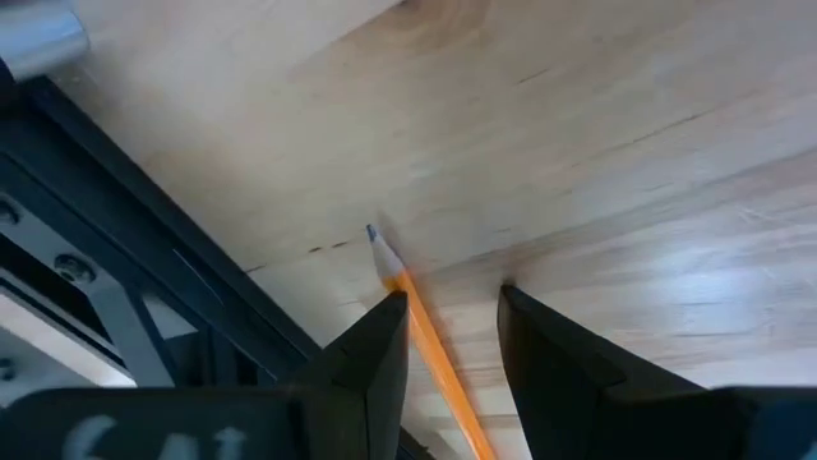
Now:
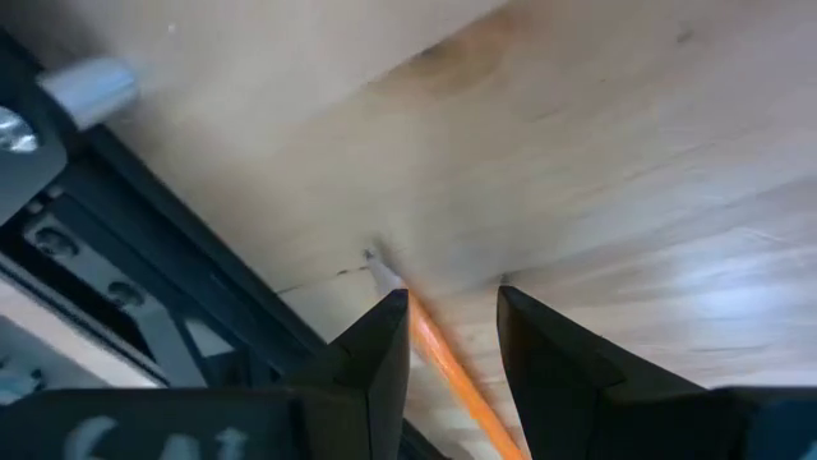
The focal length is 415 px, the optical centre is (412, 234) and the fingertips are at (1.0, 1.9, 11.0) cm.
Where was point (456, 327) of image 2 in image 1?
[437, 309]
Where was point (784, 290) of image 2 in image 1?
[770, 273]
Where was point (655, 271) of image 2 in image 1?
[643, 251]
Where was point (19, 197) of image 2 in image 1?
out of view
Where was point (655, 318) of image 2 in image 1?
[640, 302]
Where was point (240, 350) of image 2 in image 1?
[203, 331]
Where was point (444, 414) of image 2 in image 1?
[423, 402]
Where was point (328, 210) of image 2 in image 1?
[307, 179]
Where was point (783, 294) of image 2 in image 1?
[768, 277]
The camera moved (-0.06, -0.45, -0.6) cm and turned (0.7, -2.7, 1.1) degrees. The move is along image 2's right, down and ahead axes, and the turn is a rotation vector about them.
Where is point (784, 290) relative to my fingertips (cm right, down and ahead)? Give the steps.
In image 1: (770, 273)
Lens distortion: small
Without the rotation = (770, 273) rotated by (-0.7, 2.7, -1.1) degrees = (807, 273)
Parallax in x = 807 - 784 = 23 px
Pixels from centre = 807 - 412 = 395 px
Depth = (focal length * move right - pixels from centre * move ahead) / parallax = (415 * (-0.06) - 395 * (-0.6)) / 23 = (-24.9 - (-237)) / 23 = 212.1 / 23 = 9.2 cm
Right of the camera = (x - centre x) * depth / focal length = (784 - 412) * 9.2 / 415 = 8.2 cm
Down from the camera = (y - centre y) * depth / focal length = (290 - 234) * 9.2 / 415 = 1.2 cm
Offset = (right, down, depth) - fingertips = (8.2, 1.2, 9.2) - (1.0, 1.9, 11.0) = (7.2, -0.7, -1.8) cm
Between the fingers? no
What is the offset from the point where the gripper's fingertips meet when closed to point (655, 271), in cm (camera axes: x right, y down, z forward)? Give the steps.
In image 1: (643, 251)
Lens distortion: small
Without the rotation = (643, 251) rotated by (-0.7, 2.7, -1.1) degrees = (670, 252)
Parallax in y = 252 - 271 = -19 px
Pixels from centre = 252 - 234 = 18 px
Depth = (focal length * move down - pixels from centre * move ahead) / parallax = (415 * (-0.45) - 18 * (-0.6)) / (-19) = (-186.75 - (-10.8)) / (-19) = -175.95 / (-19) = 9.3 cm
Right of the camera = (x - centre x) * depth / focal length = (655 - 412) * 9.3 / 415 = 5.4 cm
Down from the camera = (y - centre y) * depth / focal length = (271 - 234) * 9.3 / 415 = 0.8 cm
Offset = (right, down, depth) - fingertips = (5.4, 0.8, 9.3) - (1.0, 1.9, 11.0) = (4.4, -1.1, -1.7) cm
Between the fingers? maybe
